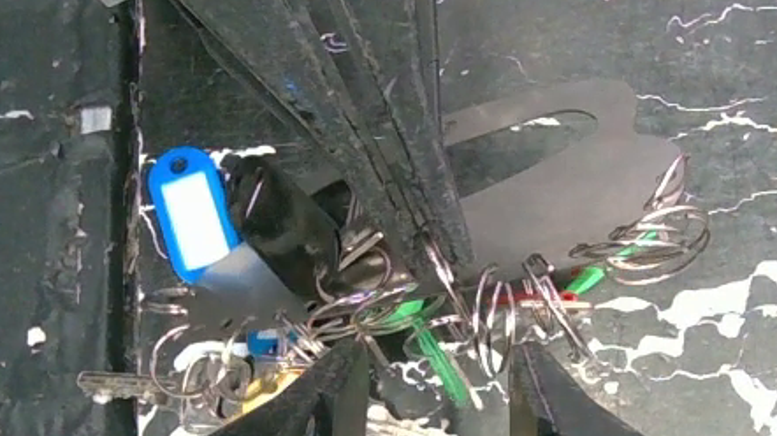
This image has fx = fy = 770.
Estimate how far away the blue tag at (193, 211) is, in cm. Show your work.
Physical size ≈ 2.2 cm
Endpoints: (158, 223), (225, 202)
Size in the image = √((225 - 158)² + (223 - 202)²) = 70 px
Distance from the camera = focal length × physical size / size in the image = 770 × 2.2 / 70 = 24.2 cm
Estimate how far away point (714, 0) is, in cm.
26.9
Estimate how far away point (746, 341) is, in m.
0.240
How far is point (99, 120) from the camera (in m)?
0.256
